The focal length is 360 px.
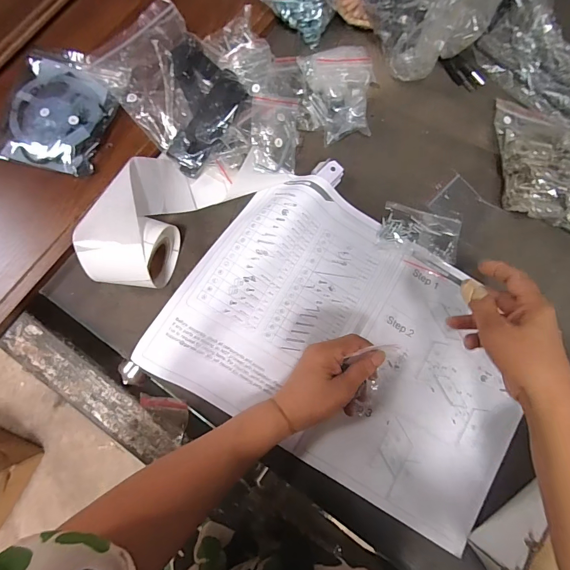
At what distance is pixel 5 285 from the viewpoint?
0.394 metres

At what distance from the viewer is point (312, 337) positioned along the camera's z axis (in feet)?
1.377

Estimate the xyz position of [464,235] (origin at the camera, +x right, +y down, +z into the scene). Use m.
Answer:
(0.227, -0.063, 0.456)

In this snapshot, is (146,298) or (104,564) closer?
(104,564)

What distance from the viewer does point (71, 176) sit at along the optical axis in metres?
0.415

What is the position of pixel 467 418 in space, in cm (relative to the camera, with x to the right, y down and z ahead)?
(21.0, 15.3, 41.3)

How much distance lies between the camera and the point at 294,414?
0.342 meters

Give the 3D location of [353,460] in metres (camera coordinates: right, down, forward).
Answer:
(0.076, 0.195, 0.399)

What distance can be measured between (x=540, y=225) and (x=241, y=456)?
17.54 inches

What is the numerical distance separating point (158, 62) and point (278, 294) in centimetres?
30.4

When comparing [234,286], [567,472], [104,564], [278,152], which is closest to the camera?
[104,564]

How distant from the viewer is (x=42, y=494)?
3.914 ft

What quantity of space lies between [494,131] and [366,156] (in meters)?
0.173

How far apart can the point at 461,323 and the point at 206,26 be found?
1.527 ft

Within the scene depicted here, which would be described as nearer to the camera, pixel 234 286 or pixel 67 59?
pixel 234 286

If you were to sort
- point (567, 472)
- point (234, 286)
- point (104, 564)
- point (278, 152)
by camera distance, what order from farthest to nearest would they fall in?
point (278, 152)
point (234, 286)
point (567, 472)
point (104, 564)

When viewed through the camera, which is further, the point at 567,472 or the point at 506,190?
the point at 506,190

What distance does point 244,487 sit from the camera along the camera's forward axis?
391 mm

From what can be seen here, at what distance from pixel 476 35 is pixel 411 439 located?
481 millimetres

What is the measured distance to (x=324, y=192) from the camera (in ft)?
1.395

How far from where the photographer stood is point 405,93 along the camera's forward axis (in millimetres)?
476

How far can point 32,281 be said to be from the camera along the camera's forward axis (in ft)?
1.328

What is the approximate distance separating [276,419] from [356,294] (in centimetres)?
17.2
